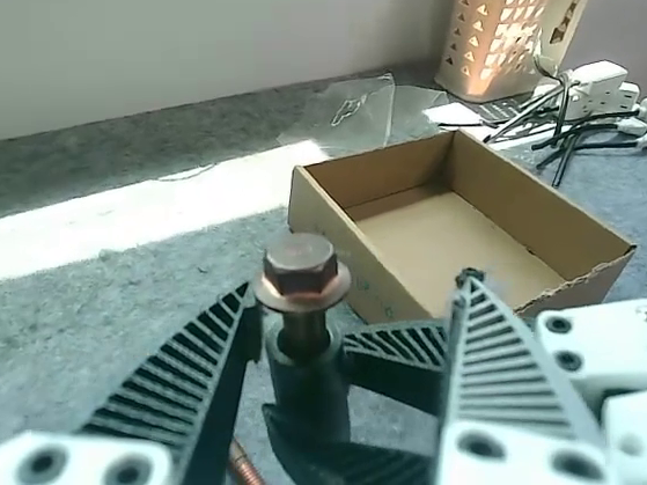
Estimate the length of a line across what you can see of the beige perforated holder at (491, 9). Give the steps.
Physical size ≈ 8.8 cm
Edges: (456, 0), (540, 23)
Apparent size = √((540 − 456)² + (23 − 0)²) = 87 px
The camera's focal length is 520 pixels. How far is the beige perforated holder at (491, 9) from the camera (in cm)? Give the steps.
Depth = focal length × physical size / apparent size = 520 × 8.8 / 87 = 52.6 cm
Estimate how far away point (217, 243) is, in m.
0.357
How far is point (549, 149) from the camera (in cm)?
49.6
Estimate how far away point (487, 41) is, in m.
0.531
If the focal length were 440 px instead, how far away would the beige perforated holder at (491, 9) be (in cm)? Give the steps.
Depth = focal length × physical size / apparent size = 440 × 8.8 / 87 = 44.5 cm
